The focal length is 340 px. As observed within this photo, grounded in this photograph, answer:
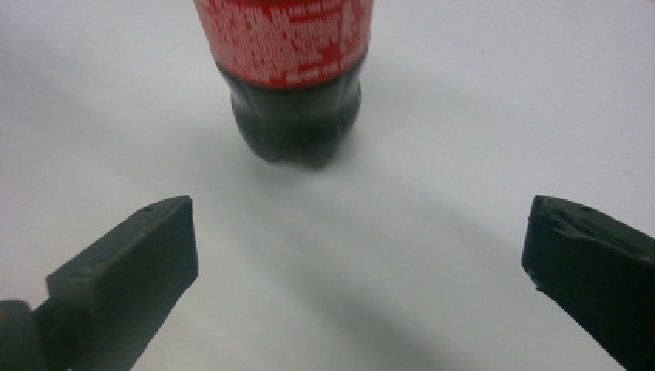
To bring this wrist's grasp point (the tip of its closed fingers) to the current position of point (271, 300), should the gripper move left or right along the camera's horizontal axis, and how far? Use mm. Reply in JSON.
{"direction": "left", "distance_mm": 34}

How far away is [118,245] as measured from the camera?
0.07m

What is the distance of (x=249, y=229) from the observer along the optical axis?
6.48 inches

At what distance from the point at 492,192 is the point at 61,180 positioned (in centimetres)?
22.7

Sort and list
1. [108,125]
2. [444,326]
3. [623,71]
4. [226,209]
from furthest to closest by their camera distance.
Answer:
[623,71], [108,125], [226,209], [444,326]

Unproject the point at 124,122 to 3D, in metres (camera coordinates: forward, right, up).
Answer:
(0.194, -0.118, 0.036)

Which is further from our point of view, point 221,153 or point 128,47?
point 128,47

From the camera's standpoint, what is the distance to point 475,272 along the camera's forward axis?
0.16 meters

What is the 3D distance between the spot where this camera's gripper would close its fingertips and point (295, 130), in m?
0.06

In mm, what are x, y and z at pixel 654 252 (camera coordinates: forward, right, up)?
(62, 61, -13)

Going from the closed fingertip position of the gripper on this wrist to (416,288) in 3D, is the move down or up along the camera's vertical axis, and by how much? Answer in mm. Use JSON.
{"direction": "down", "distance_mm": 40}

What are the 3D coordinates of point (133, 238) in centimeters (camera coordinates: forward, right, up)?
(6.8, -4.0, -1.1)

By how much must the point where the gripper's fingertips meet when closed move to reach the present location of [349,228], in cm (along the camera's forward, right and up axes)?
(5.3, 0.2, -1.5)

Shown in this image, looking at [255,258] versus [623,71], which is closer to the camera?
[255,258]

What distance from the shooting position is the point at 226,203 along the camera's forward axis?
0.561 feet

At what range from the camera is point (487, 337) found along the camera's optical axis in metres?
0.14

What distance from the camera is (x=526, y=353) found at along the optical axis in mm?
140

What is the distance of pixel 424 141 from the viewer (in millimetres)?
190

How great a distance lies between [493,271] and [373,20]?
184 mm

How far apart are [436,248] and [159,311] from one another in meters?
0.12

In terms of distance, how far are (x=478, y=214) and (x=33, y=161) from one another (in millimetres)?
238

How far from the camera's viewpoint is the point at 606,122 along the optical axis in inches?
7.80

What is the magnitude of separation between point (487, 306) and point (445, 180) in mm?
65

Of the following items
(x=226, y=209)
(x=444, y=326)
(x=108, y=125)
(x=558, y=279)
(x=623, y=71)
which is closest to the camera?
(x=558, y=279)

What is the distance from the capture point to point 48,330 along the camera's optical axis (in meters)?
0.05

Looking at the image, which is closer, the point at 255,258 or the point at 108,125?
the point at 255,258

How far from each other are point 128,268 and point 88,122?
17.1cm
